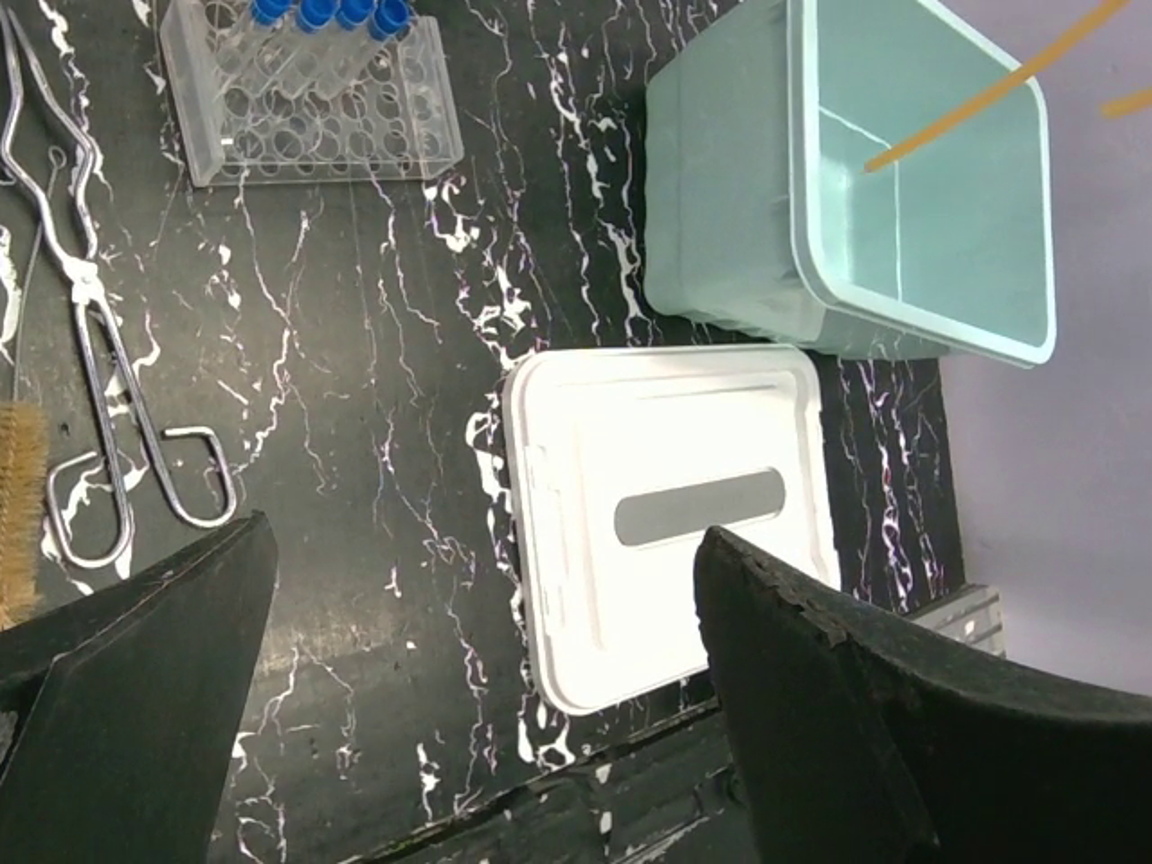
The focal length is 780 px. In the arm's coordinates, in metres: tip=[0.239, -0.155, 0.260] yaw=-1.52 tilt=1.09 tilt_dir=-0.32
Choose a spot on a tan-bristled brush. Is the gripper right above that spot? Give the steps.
Tan-bristled brush: pixel (2, 503)
Spot straight below the gripper: (173, 522)
Gap right in the picture ≈ -0.068 m
Gap up in the picture ≈ 0.007 m
Picture right, in the arm's axes = (cos(yaw), sin(yaw)) = (cos(-1.52), sin(-1.52)) = (0.051, -0.999)
Picture up, in the arm's axes = (-sin(yaw), cos(yaw)) = (0.999, 0.051)
Move = gap right × picture right + gap up × picture up = -0.068 × (0.051, -0.999) + 0.007 × (0.999, 0.051) = (0.004, 0.068) m
Goal = tip + move = (0.239, -0.155) + (0.004, 0.068) = (0.243, -0.087) m
Distance to move = √(0.004² + 0.068²) = 0.068 m
Lined up (within 0.02 m)? 0.068 ≥ 0.02, so no
